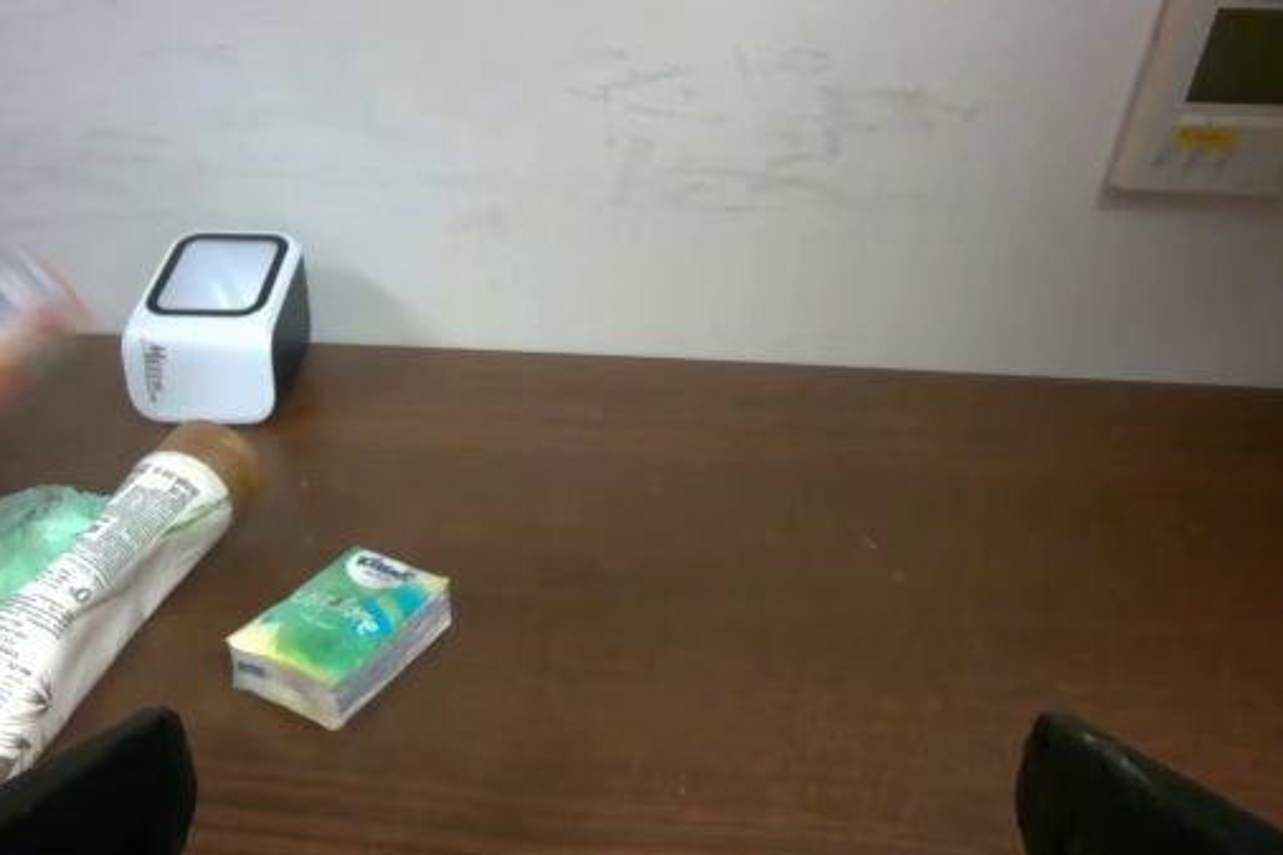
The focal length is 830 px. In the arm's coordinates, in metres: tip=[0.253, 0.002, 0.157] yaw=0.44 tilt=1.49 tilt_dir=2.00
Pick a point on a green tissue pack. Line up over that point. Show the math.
Green tissue pack: at (318, 655)
Going straight down, the gripper lands: below the image
Gap right in the image ≈ -0.099 m
Gap up in the image ≈ 0.163 m
Image right, in the arm's axes = (cos(yaw), sin(yaw)) = (cos(0.44), sin(0.44)) = (0.905, 0.426)
Image up, in the arm's axes = (-sin(yaw), cos(yaw)) = (-0.426, 0.905)
Move = gap right × image right + gap up × image up = -0.099 × (0.905, 0.426) + 0.163 × (-0.426, 0.905) = (-0.159, 0.105) m
Target = tip + move = (0.253, 0.002) + (-0.159, 0.105) = (0.094, 0.107) m
Distance to move = √((-0.159)² + 0.105²) = 0.191 m
Lined up before moving (within 0.02 m)? 0.191 ≥ 0.02, so no
